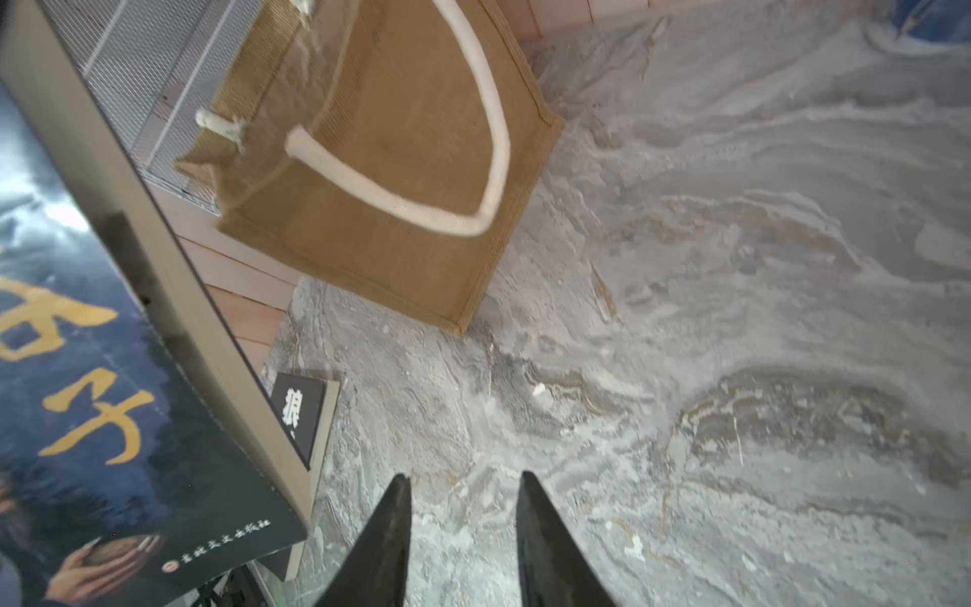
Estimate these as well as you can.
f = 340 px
(1) would 0.5 metres of forward travel leave the gripper short of the canvas bag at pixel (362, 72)
True or false?
Solution: false
(2) The canvas bag is to the right of the end effector, true? True or false?
Solution: false
(3) Say whether I should move up or down, in my camera's view, to point at the canvas bag.
Solution: Should be up.
